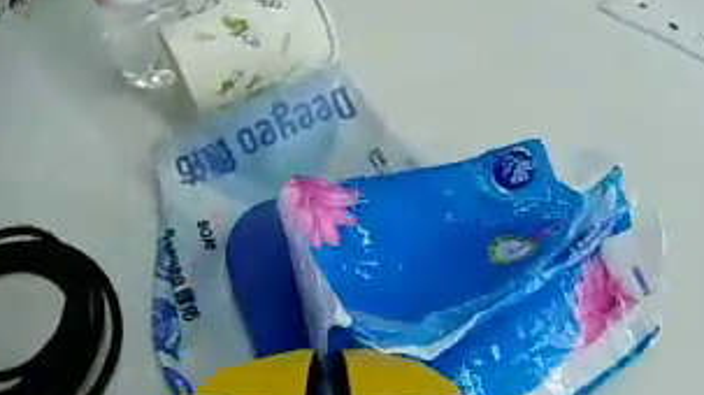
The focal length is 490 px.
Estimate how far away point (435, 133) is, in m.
0.245
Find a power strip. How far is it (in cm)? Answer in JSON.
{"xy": [644, 15], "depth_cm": 31.8}
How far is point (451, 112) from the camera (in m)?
0.256
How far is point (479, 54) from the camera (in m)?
0.294
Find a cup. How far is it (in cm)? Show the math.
Pixel: (261, 33)
Endpoints: (176, 73), (323, 4)
Size in the image = sqrt((323 - 176)^2 + (73 - 4)^2) = 162 px
Physical size ≈ 8.4 cm
Depth = focal length * physical size / size in the image = 490 * 8.4 / 162 = 25.4 cm
